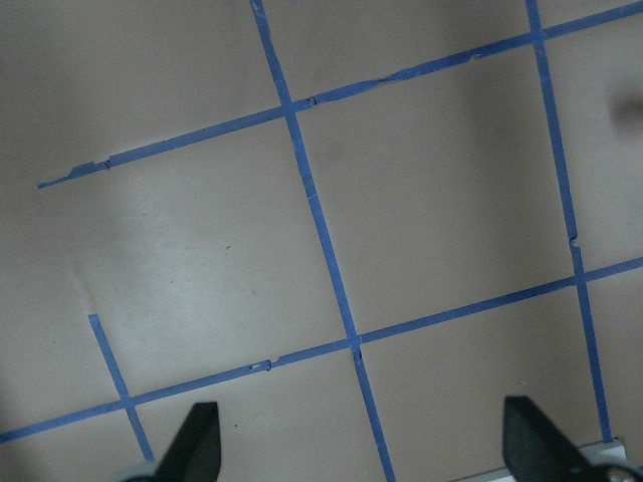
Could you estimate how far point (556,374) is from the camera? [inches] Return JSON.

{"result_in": 19.6}

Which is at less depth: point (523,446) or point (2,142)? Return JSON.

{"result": "point (523,446)"}

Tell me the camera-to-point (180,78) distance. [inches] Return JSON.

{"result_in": 16.9}

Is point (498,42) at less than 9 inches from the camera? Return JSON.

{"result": false}

